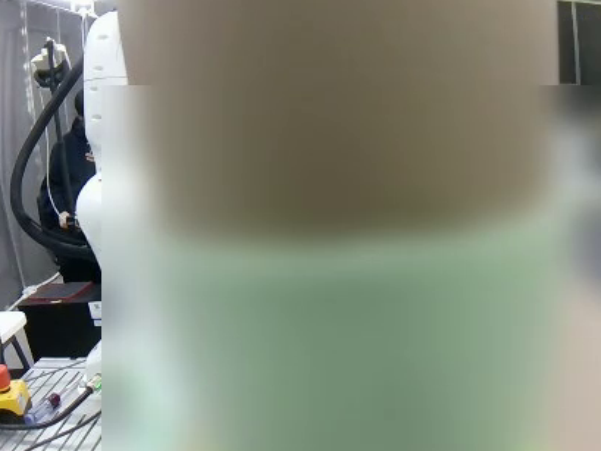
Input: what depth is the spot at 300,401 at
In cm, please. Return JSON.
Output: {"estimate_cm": 7.7}
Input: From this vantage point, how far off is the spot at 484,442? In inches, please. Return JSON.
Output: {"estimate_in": 3.0}
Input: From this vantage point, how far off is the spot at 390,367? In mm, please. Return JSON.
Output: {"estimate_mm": 75}
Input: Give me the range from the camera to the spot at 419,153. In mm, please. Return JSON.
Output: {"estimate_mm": 69}
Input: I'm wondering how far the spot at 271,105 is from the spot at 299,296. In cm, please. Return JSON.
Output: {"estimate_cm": 2.7}
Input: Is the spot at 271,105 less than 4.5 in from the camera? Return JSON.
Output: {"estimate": true}
